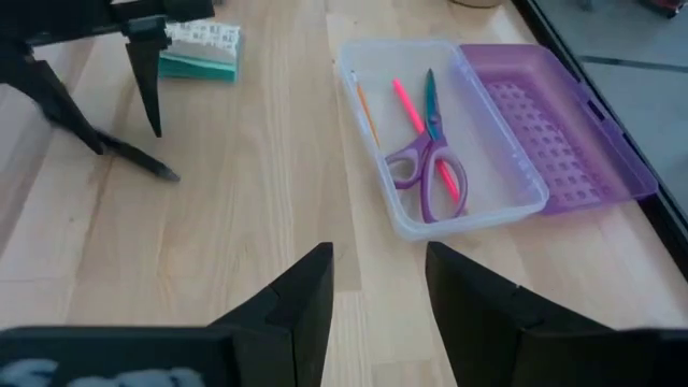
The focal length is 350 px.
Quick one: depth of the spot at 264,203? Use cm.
27.6 cm
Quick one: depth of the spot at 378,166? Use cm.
27.3 cm
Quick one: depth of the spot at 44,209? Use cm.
24.2 cm
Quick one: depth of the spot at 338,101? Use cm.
35.0 cm
